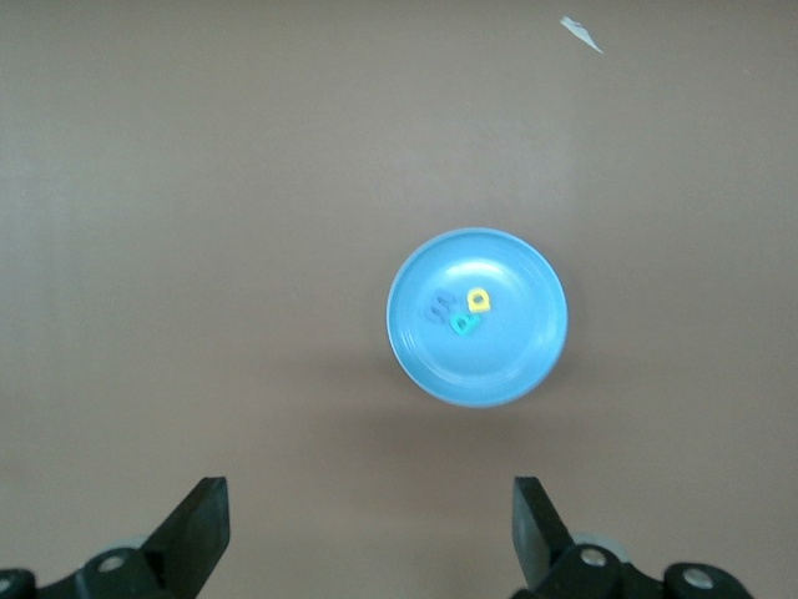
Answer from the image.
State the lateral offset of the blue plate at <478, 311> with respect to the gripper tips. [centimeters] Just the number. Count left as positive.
-9.4
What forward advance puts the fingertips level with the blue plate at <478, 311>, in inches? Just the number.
15.1
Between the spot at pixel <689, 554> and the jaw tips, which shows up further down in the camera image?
the spot at pixel <689, 554>
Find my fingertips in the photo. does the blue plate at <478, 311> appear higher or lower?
higher
